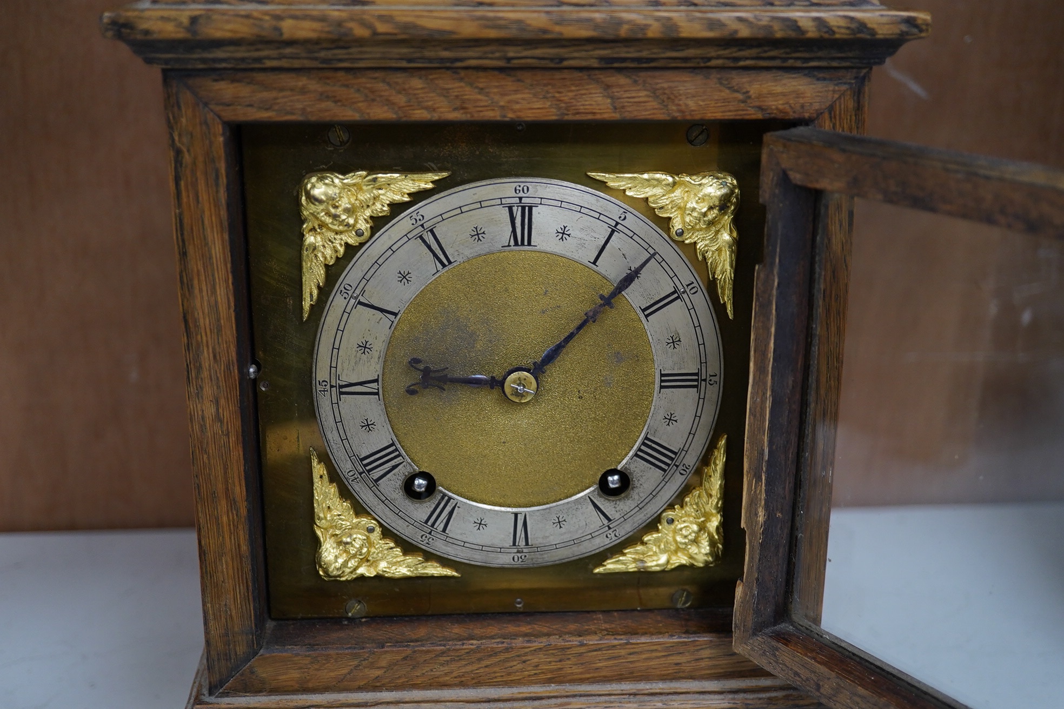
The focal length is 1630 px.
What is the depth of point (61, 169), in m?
0.665
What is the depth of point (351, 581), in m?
0.563
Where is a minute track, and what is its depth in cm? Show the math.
Location: (467, 249)
Endpoints: (317, 402), (713, 328)
Span in the image = √((713 − 317)² + (402 − 328)²) = 403 px
True span ≈ 13.3 cm
Distance = focal length × true span ÷ span in the image = 1630 × 13.3 ÷ 403 = 53.8 cm
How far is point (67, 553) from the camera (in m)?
0.693
